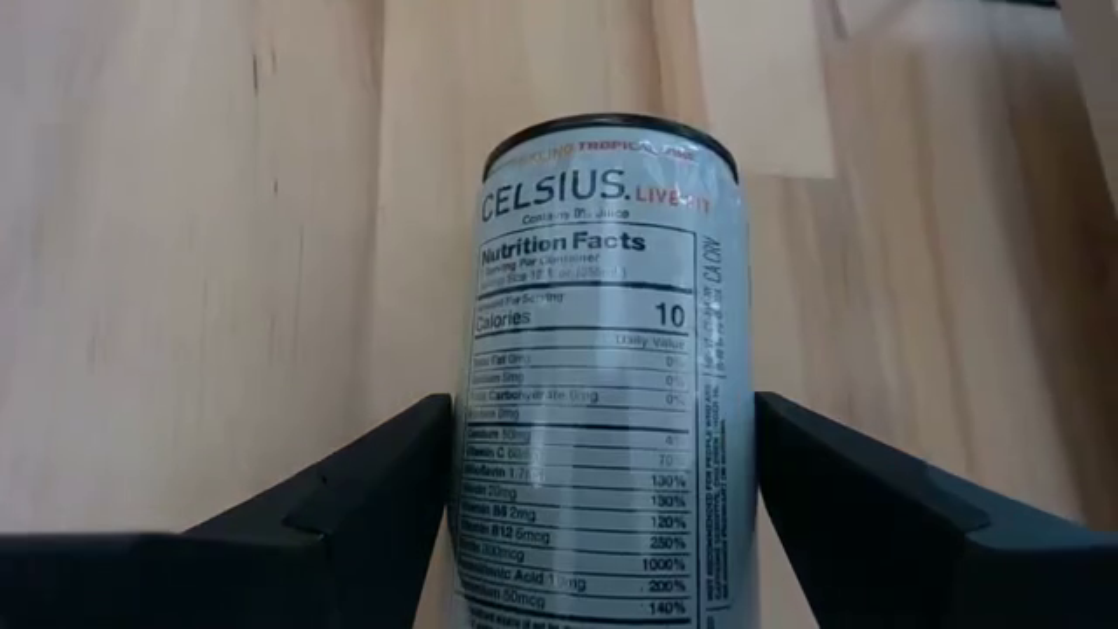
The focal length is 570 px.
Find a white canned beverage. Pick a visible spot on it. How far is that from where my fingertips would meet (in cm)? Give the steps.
Where the fingertips would meet: pixel (608, 414), depth: about 10.9 cm
White canned beverage: pixel (603, 504), depth: about 8.0 cm
Ahead = object depth - fingertip depth = 8.0 - 10.9 = -2.9 cm
Right of the fingertips: about -0.3 cm
Down from the fingertips: about 0.8 cm
Straight-line distance = sqrt(ahead^2 + right^2 + down^2) = sqrt((-2.9)^2 + (-0.3)^2 + 0.8^2) = 3.0 cm
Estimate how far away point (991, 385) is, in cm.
15.8
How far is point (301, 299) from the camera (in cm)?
12.9
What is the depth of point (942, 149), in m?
0.172
